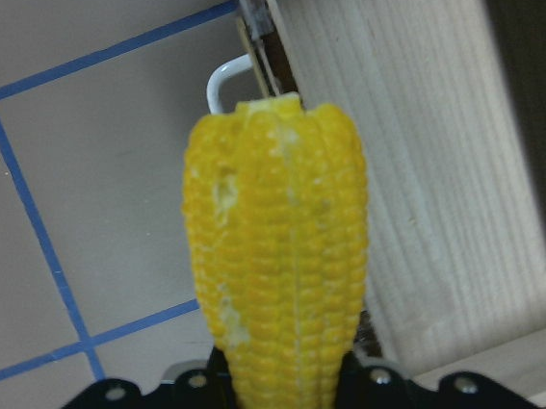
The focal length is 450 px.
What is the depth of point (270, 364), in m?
0.116
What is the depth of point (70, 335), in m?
0.433
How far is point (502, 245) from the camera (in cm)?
31.4
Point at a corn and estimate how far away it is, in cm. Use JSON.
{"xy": [274, 190], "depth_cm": 10.5}
